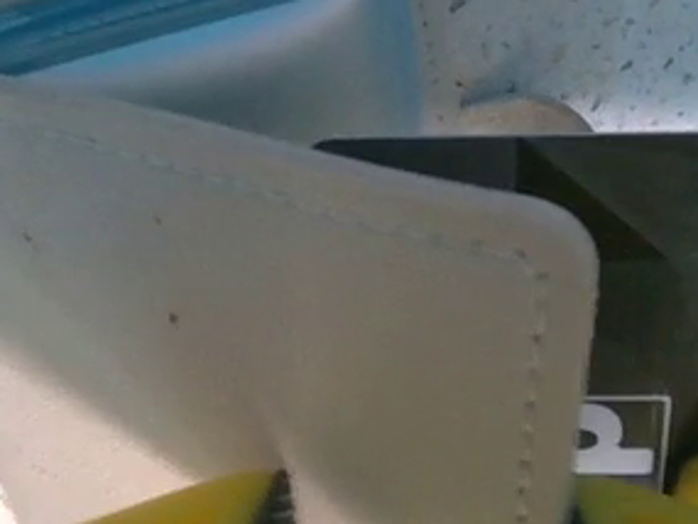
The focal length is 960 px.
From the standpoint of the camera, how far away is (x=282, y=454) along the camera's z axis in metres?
0.085

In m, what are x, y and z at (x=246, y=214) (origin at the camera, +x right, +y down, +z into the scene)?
(-0.007, -0.004, 0.071)

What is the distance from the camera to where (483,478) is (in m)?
0.070

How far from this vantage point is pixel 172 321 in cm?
8.5

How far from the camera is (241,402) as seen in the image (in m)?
0.085

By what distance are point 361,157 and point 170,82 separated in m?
0.042

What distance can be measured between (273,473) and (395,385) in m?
0.024

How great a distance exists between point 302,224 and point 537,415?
0.021m

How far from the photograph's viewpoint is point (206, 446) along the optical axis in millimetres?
93

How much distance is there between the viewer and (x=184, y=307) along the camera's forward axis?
0.270ft

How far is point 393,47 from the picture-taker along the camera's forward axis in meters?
0.133

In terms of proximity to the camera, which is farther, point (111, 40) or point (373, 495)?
point (111, 40)

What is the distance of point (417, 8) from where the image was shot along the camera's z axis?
0.443ft

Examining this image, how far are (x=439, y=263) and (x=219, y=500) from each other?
0.112 feet

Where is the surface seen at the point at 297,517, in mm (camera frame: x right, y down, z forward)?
(-5, 23, 89)

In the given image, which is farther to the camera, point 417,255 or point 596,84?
point 596,84

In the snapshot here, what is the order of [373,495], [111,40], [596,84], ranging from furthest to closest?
1. [596,84]
2. [111,40]
3. [373,495]

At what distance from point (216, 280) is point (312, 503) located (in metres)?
0.023

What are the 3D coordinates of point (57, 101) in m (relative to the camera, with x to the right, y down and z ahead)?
(-0.024, -0.013, 0.079)

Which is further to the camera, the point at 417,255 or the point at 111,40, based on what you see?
the point at 111,40

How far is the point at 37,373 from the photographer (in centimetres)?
10.8

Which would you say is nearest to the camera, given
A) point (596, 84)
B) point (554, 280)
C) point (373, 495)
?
point (554, 280)
